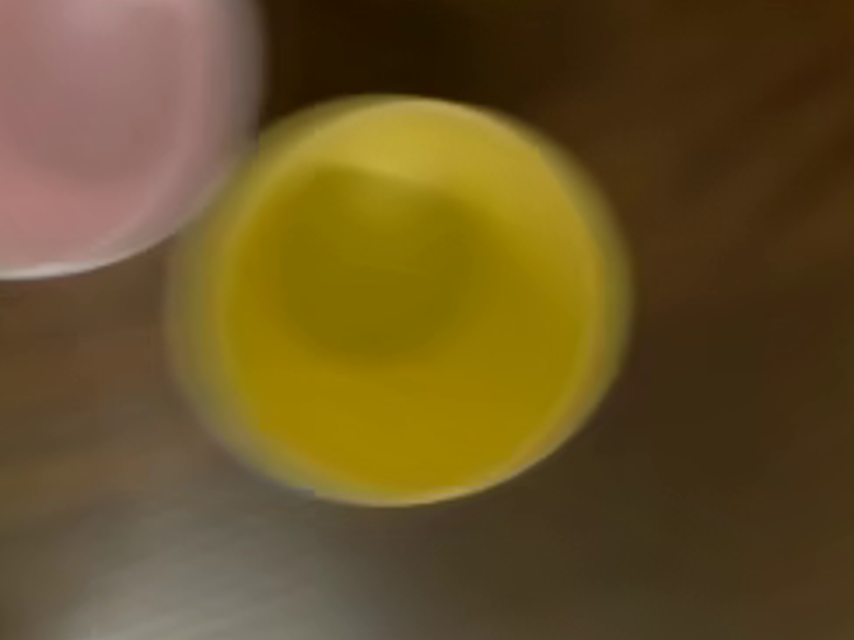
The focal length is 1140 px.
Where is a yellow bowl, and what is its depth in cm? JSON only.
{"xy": [397, 309], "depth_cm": 28.5}
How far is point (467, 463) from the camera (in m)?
0.224
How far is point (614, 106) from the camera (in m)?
0.282
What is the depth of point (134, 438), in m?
0.301
